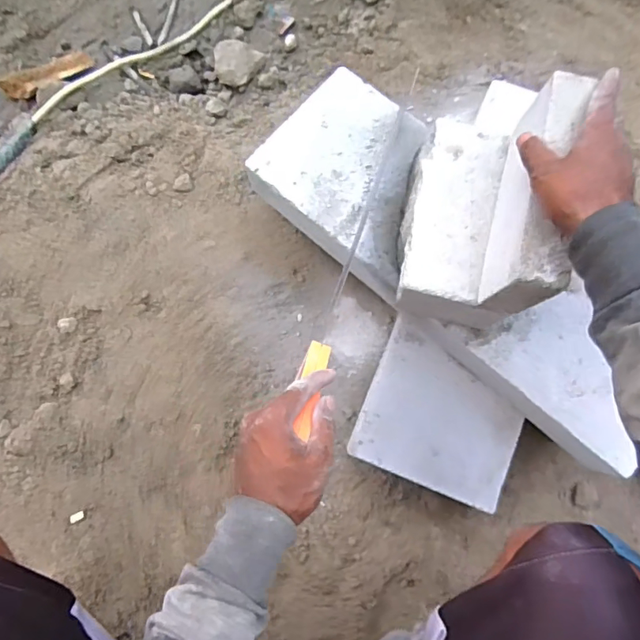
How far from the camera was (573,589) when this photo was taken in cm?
30.4

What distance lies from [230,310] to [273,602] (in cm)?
41.3

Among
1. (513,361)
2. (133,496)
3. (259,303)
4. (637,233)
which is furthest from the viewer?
(259,303)

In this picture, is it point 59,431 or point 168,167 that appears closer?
point 59,431

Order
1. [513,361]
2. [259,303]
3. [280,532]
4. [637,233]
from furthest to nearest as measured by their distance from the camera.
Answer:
[259,303]
[513,361]
[280,532]
[637,233]

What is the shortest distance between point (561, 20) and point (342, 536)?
3.196 ft

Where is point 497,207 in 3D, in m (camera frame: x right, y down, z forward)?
(0.185, -0.118, 0.501)

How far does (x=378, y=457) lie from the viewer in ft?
2.045

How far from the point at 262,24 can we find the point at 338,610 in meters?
1.026

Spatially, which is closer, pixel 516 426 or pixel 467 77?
pixel 516 426

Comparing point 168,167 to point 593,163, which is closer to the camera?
point 593,163

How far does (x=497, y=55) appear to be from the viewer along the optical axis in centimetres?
85.8

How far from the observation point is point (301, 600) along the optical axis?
0.641 m

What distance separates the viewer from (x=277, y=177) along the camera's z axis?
2.058 ft

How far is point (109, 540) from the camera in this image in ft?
2.154

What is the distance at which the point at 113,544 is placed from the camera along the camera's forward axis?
65.6 cm

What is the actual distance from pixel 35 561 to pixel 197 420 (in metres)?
0.282

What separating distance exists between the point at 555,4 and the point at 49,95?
0.960m

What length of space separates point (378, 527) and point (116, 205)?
0.651 m

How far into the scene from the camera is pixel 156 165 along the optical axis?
81.7cm

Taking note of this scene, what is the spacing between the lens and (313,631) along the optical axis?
0.632m

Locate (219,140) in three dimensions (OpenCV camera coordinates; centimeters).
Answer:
(-17.5, -31.2, 83.3)

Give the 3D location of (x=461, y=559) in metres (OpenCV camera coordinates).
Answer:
(0.191, 0.323, 0.646)
